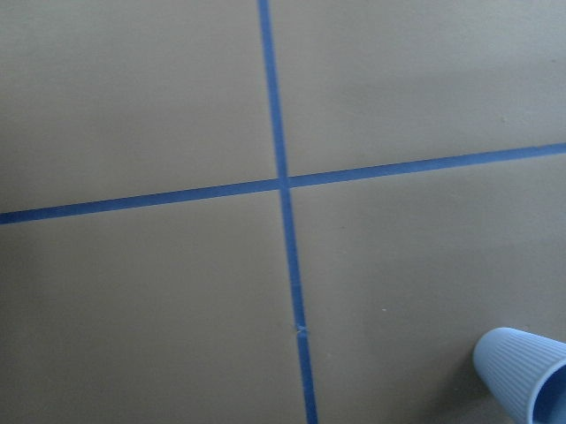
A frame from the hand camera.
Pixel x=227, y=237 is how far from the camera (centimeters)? Maybe 36.7 centimeters.
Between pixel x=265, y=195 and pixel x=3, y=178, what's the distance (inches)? Estimated: 9.2 inches.
